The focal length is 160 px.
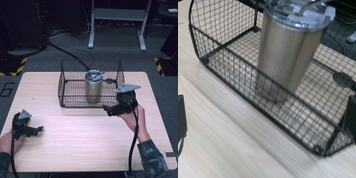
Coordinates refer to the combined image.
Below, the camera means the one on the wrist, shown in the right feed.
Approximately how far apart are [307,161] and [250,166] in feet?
0.31

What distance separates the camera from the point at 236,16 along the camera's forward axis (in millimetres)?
494

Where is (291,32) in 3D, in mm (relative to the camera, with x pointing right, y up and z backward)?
(29, 69, -203)

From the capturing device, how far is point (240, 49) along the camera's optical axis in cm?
40.4

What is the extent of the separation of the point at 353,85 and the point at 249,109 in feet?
0.80

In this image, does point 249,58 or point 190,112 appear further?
point 249,58

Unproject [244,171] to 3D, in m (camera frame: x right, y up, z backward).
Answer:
(-0.035, -0.127, -0.247)

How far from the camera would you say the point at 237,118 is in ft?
0.97

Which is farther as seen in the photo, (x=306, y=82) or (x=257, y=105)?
(x=306, y=82)

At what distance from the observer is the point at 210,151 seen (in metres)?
0.26

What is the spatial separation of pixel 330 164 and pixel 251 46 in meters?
0.31

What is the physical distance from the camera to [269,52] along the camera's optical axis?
0.24 m

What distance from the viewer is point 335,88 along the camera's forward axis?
37.5 centimetres

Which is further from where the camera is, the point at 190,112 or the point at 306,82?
the point at 306,82

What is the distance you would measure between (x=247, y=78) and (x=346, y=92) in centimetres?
21.8

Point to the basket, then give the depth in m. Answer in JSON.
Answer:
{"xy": [241, 75], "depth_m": 0.354}

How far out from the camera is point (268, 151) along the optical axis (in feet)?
0.89

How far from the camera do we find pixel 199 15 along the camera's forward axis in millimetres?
475
